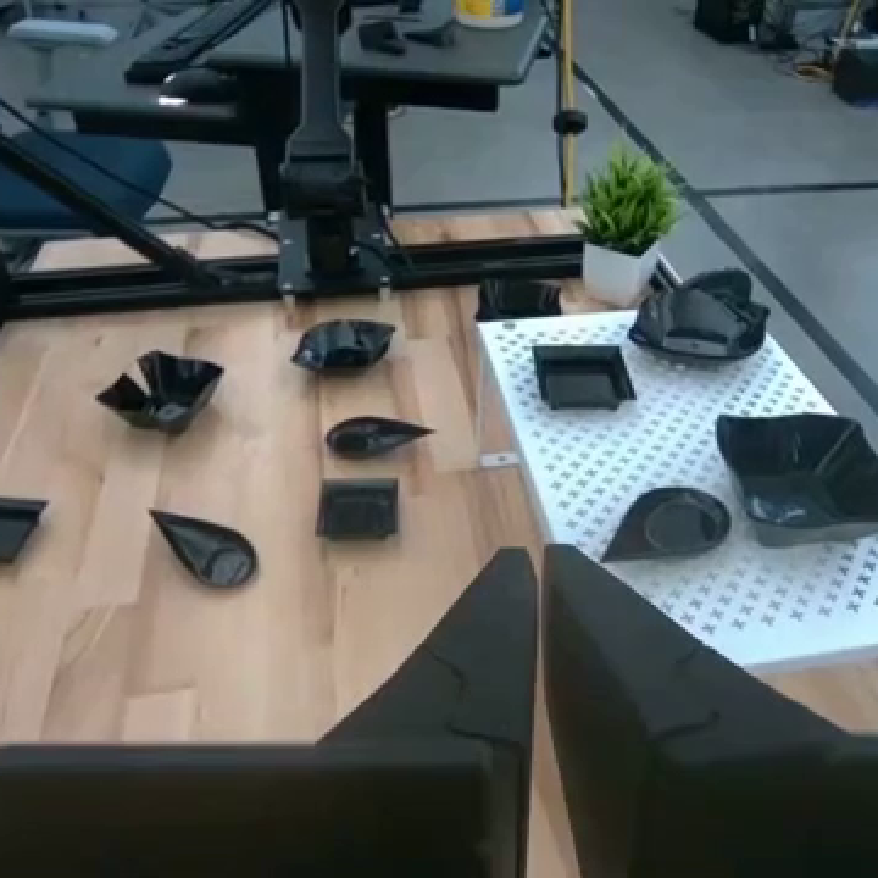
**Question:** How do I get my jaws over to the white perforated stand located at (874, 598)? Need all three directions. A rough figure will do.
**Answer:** right by 20 cm / down by 16 cm / forward by 26 cm

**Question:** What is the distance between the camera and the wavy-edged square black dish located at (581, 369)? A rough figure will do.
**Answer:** 55 cm

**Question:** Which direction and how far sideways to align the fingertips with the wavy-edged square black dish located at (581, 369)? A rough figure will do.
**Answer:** right by 7 cm

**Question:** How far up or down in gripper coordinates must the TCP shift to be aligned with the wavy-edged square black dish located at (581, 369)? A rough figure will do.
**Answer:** down by 9 cm

